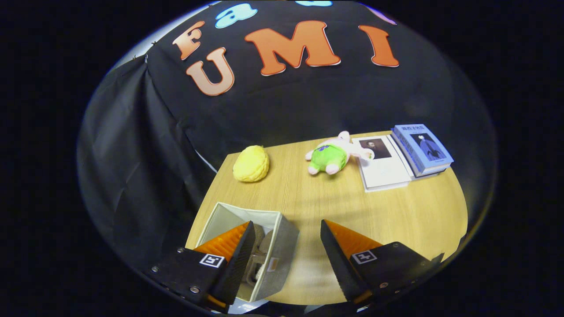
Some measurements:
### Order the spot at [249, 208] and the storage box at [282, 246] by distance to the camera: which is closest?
That's the storage box at [282, 246].

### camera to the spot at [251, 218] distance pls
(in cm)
Roughly 34.4 cm from the viewpoint.

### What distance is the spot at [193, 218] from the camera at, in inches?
I'd estimate 34.5 in.

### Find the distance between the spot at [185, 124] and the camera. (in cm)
That's 80.8 cm.

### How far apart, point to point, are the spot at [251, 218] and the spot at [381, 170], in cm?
44.8 cm or so.

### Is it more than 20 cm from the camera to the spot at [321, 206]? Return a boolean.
True

